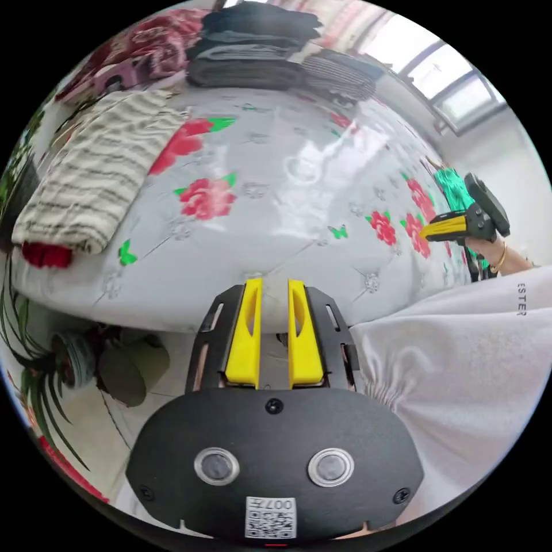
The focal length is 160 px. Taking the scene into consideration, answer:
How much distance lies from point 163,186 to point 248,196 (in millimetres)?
138

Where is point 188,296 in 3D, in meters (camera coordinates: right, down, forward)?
(-0.108, 0.019, 0.179)

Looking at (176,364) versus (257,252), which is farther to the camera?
(176,364)

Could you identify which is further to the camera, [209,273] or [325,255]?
[325,255]

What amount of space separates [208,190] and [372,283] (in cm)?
30.3

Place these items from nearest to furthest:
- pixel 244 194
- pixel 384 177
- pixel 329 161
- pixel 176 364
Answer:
pixel 244 194 → pixel 329 161 → pixel 384 177 → pixel 176 364

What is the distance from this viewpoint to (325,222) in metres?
0.25

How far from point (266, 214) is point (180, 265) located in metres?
0.14

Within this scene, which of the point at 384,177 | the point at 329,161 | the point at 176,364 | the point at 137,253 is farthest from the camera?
the point at 176,364

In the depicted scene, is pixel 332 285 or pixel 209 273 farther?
pixel 332 285

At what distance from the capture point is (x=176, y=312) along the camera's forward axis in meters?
0.18

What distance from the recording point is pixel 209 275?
0.614ft

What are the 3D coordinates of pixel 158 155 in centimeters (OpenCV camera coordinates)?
(-20.3, -21.3, 18.0)

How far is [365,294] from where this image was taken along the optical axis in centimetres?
24.4

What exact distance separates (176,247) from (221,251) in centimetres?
6.1

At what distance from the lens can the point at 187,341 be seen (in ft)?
2.74

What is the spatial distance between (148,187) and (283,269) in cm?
25.1

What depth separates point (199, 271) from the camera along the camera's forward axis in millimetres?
185

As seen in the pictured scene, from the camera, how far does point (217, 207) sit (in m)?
0.20

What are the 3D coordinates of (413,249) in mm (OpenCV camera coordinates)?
(333, -76, 311)

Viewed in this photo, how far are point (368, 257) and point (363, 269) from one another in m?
0.03

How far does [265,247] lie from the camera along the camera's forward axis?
0.21m

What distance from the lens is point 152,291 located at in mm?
168
